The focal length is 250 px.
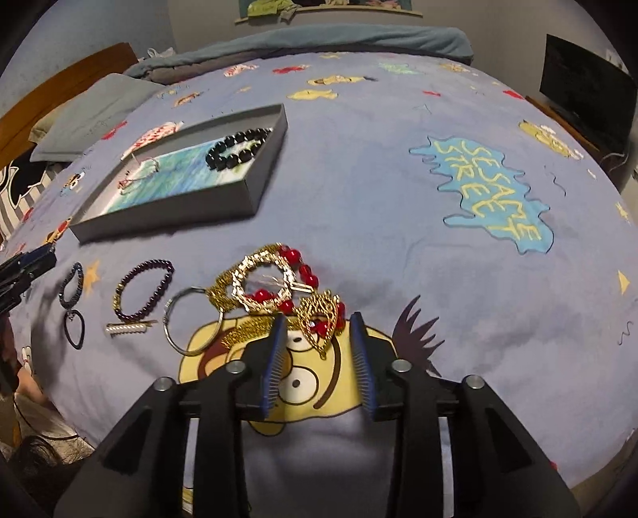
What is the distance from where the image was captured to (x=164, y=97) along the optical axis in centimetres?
66.9

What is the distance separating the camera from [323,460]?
94mm

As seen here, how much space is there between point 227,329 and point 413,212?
0.512 ft

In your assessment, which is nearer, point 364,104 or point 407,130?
point 407,130

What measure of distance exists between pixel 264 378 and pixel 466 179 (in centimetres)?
23.1

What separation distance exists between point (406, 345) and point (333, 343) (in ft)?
0.132

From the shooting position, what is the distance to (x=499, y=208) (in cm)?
17.1

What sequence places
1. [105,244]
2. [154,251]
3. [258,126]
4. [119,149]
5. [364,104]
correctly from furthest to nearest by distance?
[119,149], [364,104], [258,126], [105,244], [154,251]

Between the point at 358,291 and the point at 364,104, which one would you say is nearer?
the point at 358,291

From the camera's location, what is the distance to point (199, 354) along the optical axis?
0.136 meters

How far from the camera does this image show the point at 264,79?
550 mm

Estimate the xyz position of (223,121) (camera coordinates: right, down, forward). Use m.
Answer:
(-0.131, -0.199, 0.291)

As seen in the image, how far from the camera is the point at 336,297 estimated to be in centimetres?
13.9

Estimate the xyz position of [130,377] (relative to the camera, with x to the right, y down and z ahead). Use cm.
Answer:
(-14.3, 9.0, 13.3)

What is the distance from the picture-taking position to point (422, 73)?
47.0 centimetres

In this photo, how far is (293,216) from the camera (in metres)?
0.182

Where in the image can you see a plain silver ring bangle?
(191, 319)

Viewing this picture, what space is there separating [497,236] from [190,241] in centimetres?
24.9
